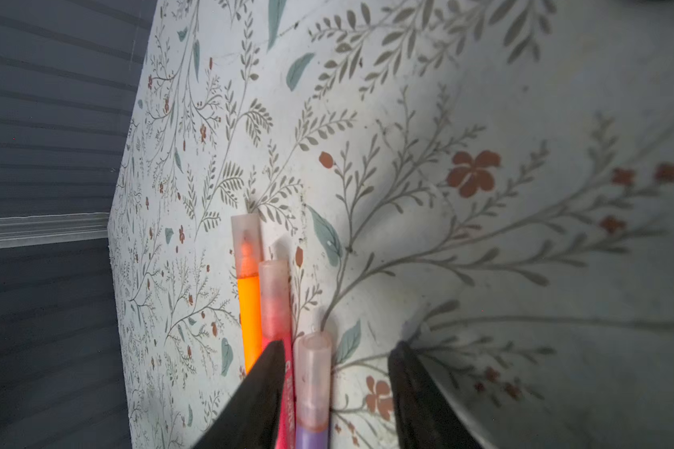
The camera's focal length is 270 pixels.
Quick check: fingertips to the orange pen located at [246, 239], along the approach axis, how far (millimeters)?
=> 73 millimeters.
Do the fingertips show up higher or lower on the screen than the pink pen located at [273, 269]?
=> Lower.
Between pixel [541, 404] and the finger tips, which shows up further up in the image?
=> The finger tips.
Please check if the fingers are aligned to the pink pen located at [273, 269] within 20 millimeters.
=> No.
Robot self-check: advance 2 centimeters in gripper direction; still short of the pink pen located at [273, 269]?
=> Yes.
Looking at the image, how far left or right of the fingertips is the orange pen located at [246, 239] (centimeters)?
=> 5.3 centimeters left.
